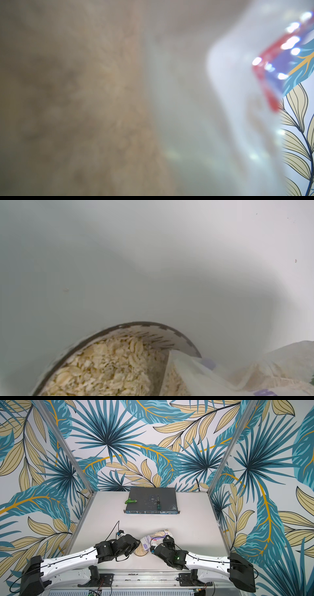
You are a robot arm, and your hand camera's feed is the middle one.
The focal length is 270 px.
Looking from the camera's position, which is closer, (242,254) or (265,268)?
(242,254)

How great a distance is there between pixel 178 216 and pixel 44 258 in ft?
0.33

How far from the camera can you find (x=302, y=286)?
0.33 metres

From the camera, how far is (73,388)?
14.3 centimetres

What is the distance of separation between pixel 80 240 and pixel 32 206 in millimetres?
28

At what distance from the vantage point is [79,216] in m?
0.17

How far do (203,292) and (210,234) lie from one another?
4.6cm

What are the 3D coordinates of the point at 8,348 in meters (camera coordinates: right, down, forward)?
(-0.081, 0.027, 0.154)

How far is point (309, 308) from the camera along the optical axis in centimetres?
35.2

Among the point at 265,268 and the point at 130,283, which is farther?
the point at 265,268

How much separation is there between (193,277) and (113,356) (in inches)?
4.06

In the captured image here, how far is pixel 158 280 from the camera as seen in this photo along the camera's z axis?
0.20 meters

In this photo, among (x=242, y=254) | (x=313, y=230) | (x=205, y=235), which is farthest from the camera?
(x=313, y=230)

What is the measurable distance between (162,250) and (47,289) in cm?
8.4

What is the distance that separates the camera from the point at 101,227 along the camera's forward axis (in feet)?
0.58

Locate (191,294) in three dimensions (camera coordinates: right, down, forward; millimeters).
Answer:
(30, -2, 223)

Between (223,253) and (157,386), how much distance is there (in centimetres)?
13.4

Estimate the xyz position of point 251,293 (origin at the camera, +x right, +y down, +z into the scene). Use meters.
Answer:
(0.099, -0.004, 0.271)

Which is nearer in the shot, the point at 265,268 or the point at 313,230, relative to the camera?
the point at 265,268

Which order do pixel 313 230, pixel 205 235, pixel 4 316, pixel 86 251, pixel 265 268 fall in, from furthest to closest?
pixel 313 230
pixel 265 268
pixel 205 235
pixel 86 251
pixel 4 316

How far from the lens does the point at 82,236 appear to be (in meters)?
0.17

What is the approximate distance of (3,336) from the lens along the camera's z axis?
15.2cm

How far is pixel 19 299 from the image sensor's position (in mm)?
155
